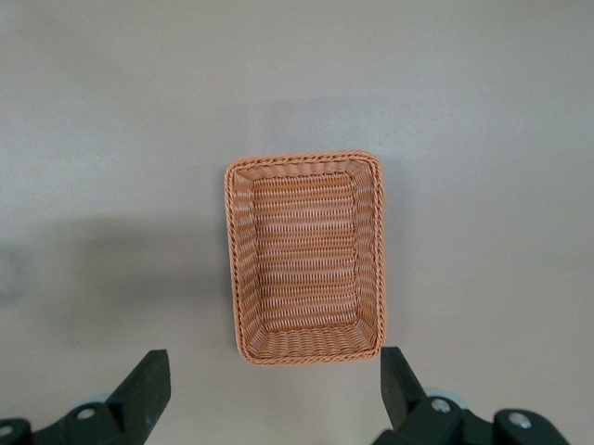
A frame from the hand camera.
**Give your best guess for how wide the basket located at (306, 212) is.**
About 24.0 centimetres

